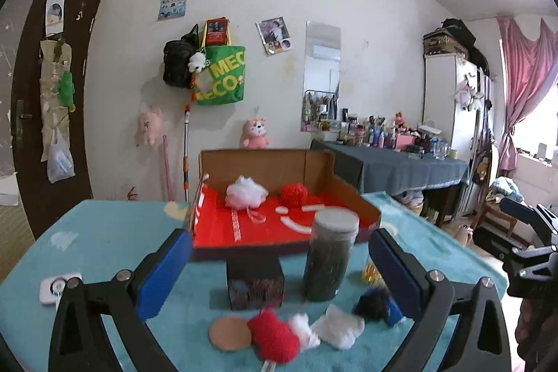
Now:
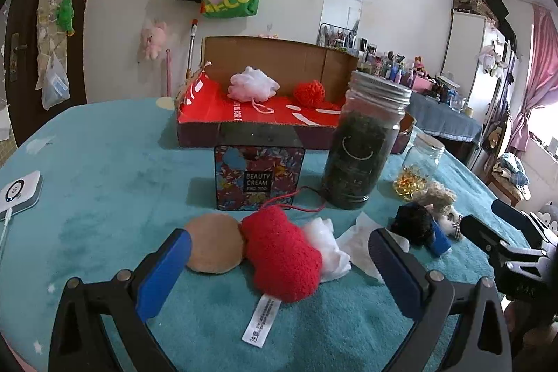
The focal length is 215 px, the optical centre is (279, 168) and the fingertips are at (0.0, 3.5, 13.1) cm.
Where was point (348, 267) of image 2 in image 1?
[317, 343]
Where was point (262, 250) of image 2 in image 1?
[262, 338]
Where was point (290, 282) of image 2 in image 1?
[279, 354]
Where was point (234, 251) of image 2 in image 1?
[246, 338]
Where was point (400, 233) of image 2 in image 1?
[360, 315]
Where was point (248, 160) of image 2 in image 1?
[248, 286]
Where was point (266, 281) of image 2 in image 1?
[267, 354]
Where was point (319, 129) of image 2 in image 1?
[299, 243]
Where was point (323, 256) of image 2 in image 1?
[300, 338]
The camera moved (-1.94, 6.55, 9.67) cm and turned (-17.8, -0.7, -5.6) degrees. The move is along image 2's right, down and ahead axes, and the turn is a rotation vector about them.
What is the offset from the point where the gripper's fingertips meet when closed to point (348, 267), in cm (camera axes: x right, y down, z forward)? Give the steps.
In image 1: (317, 343)
Lens distortion: large, but it has little effect on this depth
With the camera's turn undone = (317, 343) rotated by (17.8, 0.7, 5.6) degrees = (302, 255)
Shift in x = 302 - 348 = -46 px
Pixels from centre = 302 - 279 = 23 px
Depth = (focal length · move right - pixels from centre · move ahead) / shift = (215 · (-1.94) - 23 · 9.67) / (-46) = (-417.1 - 222.41) / (-46) = -639.51 / (-46) = 13.9 cm
Right of the camera ≈ 5.1 cm
Down from the camera ≈ 7.2 cm
Offset = (right, down, depth) - fingertips = (5.1, 7.2, 13.9) - (0.0, 3.5, 13.1) = (5.1, 3.7, 0.8) cm
Would closing now pinch that exact spot? no
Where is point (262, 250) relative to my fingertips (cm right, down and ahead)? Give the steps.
In image 1: (262, 338)
Lens distortion: too large to triangulate
Depth ≈ 12.8 cm
Right of the camera ≈ -1.1 cm
Down from the camera ≈ 5.1 cm
Offset = (right, down, depth) - fingertips = (-1.1, 5.1, 12.8) - (0.0, 3.5, 13.1) = (-1.1, 1.6, -0.3) cm
Would closing now pinch that exact spot? maybe
